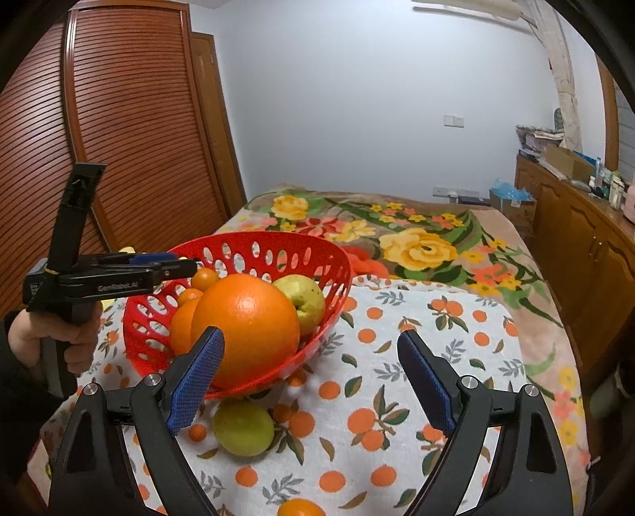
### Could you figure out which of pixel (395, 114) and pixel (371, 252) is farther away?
Pixel (395, 114)

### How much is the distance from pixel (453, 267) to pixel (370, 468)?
~0.760 meters

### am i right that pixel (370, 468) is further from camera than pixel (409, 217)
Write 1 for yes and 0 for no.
0

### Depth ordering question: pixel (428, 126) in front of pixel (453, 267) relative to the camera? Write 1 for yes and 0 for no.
0

